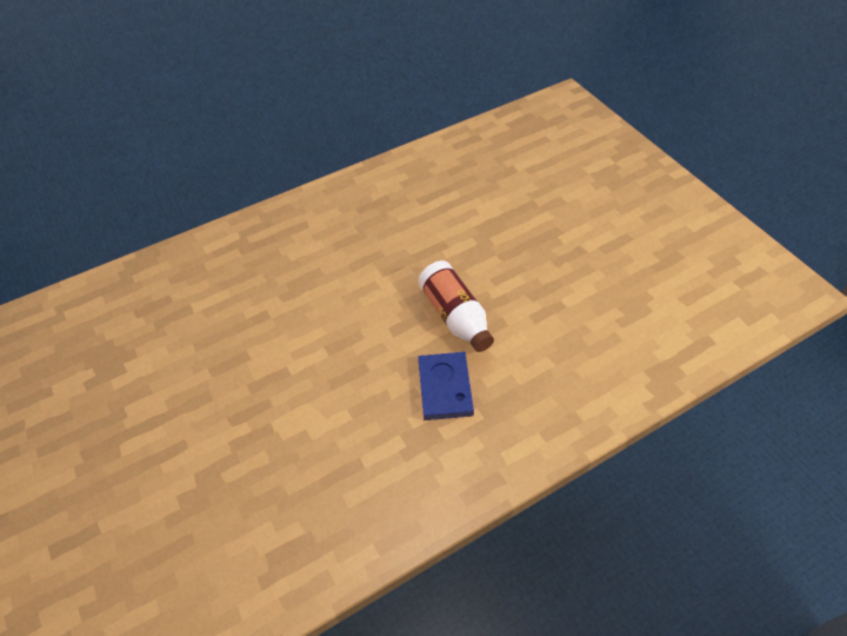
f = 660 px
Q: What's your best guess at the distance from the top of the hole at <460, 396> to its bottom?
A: 0.008 m
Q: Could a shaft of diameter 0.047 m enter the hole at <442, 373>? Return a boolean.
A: False
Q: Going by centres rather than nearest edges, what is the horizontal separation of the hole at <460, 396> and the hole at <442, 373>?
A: 0.043 m
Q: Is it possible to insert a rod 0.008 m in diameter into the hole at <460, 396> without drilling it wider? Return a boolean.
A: True
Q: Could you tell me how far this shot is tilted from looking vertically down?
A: 37 degrees
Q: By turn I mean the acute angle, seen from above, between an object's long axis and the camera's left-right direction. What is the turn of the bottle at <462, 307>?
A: 62 degrees
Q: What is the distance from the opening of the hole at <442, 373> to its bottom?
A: 0.004 m
